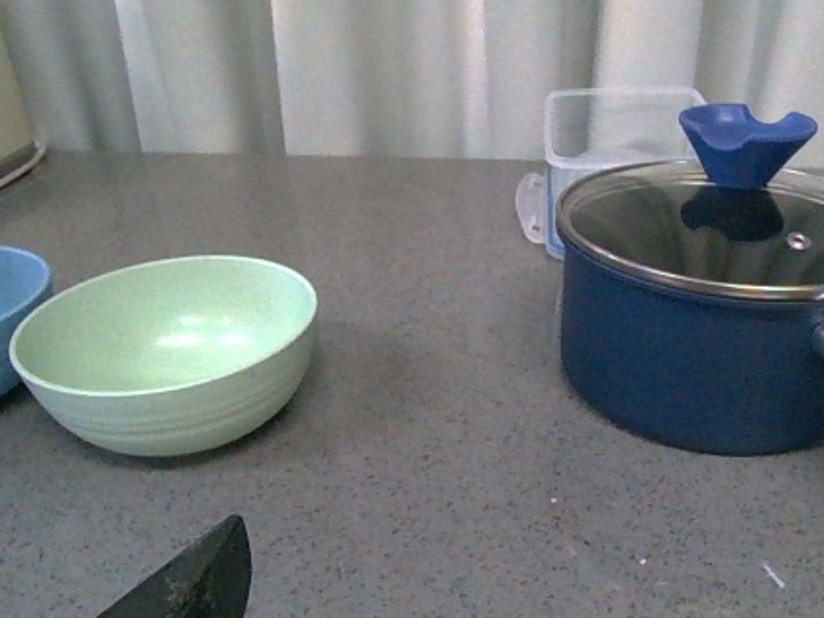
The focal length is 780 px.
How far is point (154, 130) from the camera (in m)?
0.791
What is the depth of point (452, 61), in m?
0.747
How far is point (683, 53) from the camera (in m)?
0.699
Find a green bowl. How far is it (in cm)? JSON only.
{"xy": [159, 358], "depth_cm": 41.9}
